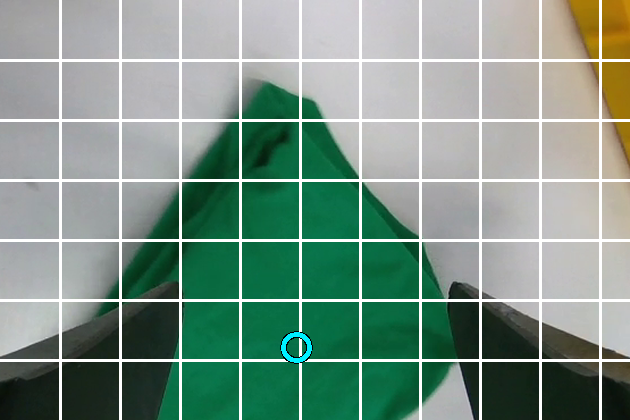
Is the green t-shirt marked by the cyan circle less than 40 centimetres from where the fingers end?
Yep

